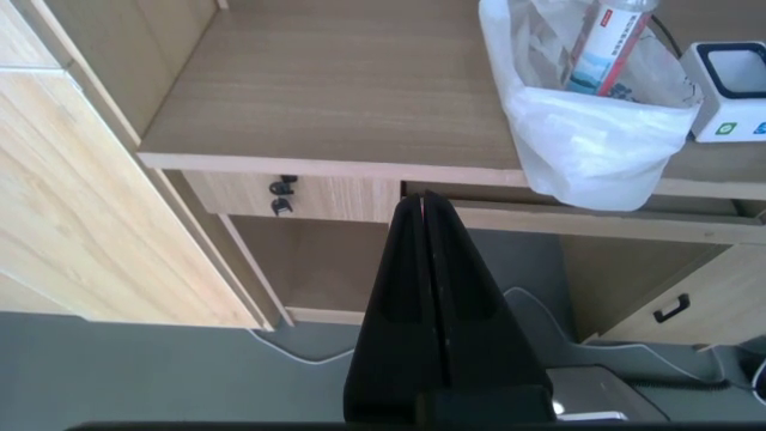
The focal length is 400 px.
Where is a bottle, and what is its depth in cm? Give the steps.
Position in the image: (596, 48)
Edge pixels: (583, 28), (629, 54)
Size in the image = sqrt((629 - 583)^2 + (54 - 28)^2) = 53 px
Physical size ≈ 5.5 cm
Distance = focal length * physical size / size in the image = 400 * 5.5 / 53 = 41.5 cm
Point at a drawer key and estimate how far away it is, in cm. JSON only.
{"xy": [685, 303], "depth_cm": 72.7}
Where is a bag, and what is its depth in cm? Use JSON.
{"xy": [596, 143], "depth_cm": 38.1}
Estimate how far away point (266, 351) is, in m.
1.055
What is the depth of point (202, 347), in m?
1.064
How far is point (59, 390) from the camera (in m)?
1.010
